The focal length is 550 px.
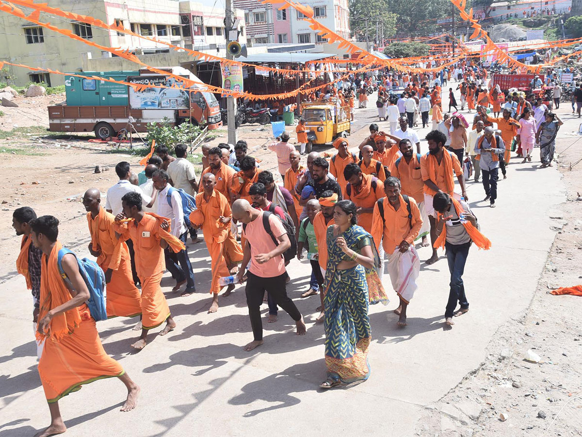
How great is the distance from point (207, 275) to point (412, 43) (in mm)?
58711

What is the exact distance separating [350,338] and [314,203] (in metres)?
1.76

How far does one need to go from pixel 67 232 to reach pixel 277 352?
633 centimetres

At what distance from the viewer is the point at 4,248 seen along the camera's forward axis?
9570 millimetres

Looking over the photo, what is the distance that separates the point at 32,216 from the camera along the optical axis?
4.77 metres

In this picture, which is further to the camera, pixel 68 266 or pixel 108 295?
pixel 108 295

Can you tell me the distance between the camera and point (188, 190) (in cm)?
852

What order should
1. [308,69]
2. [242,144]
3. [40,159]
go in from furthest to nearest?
[308,69] > [40,159] > [242,144]

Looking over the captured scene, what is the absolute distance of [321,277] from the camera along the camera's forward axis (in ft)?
20.7

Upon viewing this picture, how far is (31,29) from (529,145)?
32.4 meters

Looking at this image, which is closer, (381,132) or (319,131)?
(381,132)

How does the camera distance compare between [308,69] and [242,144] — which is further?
[308,69]

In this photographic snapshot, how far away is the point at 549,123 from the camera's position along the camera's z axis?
1324 cm

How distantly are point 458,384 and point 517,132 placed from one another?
38.4ft

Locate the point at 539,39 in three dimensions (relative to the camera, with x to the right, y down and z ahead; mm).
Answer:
(30564, -22036, 68125)

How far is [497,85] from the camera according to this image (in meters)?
32.8

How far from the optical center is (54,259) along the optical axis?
4.07 m

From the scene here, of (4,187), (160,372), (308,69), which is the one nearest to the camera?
(160,372)

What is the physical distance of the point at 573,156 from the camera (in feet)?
50.3

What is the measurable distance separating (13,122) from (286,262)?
23.2 m

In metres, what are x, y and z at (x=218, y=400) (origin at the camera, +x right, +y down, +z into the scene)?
(-0.61, 1.52, 4.62)

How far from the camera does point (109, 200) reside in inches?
276

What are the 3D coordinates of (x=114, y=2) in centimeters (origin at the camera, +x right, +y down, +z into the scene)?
(-1080, -1320, 3384)
